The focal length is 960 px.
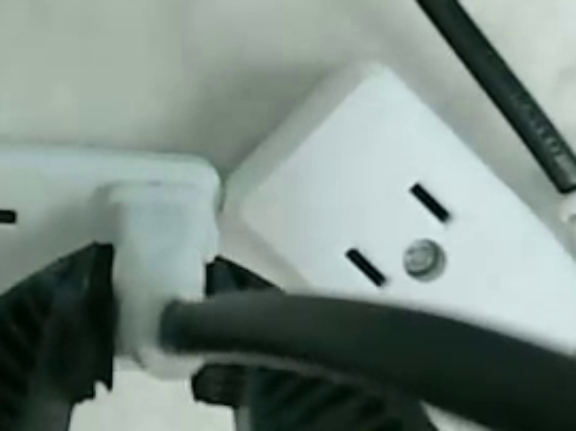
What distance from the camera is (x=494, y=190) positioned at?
5.19 inches

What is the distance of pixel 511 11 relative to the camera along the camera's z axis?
0.445 feet

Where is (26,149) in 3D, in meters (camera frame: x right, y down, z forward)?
(-0.037, -0.009, 0.132)

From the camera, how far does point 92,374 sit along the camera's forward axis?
12.0 centimetres

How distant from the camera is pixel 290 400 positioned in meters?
0.10

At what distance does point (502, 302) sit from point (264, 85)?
0.144 ft

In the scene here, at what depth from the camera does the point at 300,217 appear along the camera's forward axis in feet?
0.43

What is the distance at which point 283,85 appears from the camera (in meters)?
0.13

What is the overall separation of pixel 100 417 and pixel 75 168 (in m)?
0.04

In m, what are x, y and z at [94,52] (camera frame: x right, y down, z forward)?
(-0.027, -0.023, 0.131)

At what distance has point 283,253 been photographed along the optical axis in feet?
0.43

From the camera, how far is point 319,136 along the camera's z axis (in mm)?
129

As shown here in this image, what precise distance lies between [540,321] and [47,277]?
0.07m

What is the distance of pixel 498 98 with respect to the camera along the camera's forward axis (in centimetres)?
13.2

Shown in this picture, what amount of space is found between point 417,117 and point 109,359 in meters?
0.05

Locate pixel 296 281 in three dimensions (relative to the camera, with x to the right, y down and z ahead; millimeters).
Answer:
(1, 9, 133)

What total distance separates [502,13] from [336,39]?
0.076 feet
